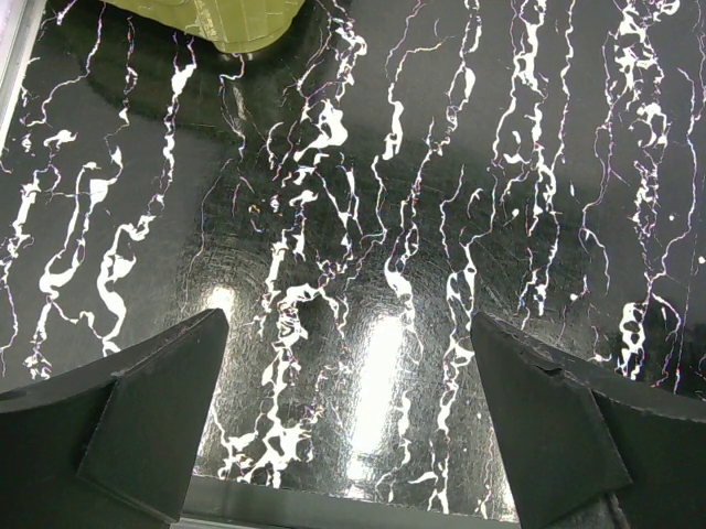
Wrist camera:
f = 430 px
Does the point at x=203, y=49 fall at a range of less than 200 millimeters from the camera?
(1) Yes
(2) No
(2) No

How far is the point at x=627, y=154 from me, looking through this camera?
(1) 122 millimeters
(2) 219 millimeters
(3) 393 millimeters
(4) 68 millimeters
(3) 393 millimeters

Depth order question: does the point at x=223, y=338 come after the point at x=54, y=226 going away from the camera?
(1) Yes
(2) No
(2) No

